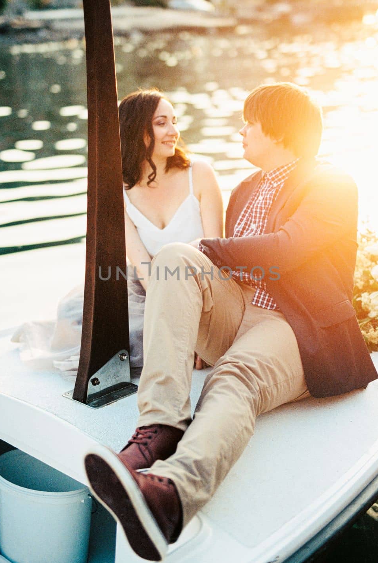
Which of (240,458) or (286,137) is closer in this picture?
(240,458)

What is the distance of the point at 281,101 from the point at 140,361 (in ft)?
3.08

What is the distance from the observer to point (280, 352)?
185 centimetres

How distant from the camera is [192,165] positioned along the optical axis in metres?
2.58

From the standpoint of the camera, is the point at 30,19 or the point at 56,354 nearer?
the point at 56,354

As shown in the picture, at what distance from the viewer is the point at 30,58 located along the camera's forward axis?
29450 mm

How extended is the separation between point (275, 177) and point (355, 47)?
121 feet

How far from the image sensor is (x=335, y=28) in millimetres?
51601

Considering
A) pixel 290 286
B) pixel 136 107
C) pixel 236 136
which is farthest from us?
pixel 236 136

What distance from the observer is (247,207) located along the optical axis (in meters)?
2.18

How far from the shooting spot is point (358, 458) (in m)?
1.72

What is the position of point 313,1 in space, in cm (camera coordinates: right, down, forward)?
(1125, -2537, 6033)

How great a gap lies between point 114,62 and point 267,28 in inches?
2106

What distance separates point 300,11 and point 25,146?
50.8 m

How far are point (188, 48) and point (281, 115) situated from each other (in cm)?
3676

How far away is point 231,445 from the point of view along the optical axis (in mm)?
1509

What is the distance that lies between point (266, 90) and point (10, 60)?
1130 inches

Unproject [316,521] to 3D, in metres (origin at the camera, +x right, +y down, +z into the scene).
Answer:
(0.28, 0.53, 1.50)

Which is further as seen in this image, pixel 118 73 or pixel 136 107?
pixel 118 73

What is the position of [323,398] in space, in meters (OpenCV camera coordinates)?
(0.40, 0.35, 2.01)

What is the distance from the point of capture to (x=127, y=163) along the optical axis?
8.03 ft

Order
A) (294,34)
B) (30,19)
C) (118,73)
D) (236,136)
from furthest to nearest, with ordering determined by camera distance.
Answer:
(294,34) → (30,19) → (118,73) → (236,136)

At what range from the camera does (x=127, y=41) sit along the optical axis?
39406mm
